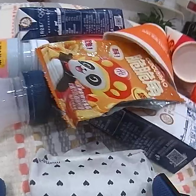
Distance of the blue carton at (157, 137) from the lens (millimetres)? 113 mm or so.
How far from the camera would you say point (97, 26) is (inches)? About 6.9 in from the camera.
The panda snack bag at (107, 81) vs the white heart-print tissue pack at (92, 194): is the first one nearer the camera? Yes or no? no
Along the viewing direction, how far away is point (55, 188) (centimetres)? It's about 8.3 cm away.
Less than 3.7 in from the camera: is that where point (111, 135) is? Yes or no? no
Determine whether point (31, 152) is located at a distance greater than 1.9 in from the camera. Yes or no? yes
